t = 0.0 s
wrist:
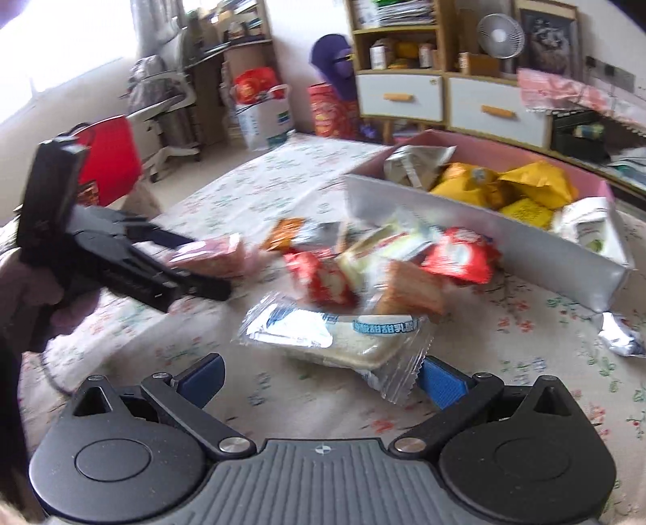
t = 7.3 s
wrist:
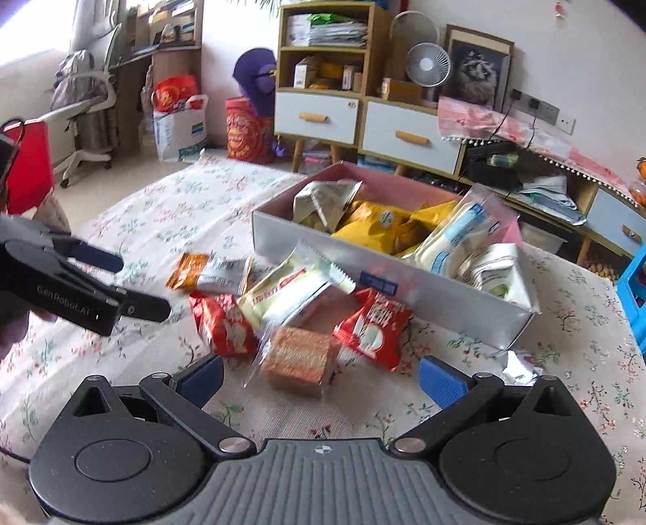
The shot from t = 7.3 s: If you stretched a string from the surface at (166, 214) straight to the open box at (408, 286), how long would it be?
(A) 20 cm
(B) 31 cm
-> B
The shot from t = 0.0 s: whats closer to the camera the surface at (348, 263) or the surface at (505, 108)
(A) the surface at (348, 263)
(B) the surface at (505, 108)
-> A
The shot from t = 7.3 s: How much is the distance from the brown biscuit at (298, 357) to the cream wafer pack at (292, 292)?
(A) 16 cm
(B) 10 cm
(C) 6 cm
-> C
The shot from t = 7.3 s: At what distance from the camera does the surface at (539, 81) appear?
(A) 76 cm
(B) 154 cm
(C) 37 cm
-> A
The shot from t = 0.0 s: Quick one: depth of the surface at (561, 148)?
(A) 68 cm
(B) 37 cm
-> A
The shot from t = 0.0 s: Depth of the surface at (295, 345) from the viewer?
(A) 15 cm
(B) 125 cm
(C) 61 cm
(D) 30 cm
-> A
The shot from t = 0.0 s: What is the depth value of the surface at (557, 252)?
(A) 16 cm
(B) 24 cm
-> A
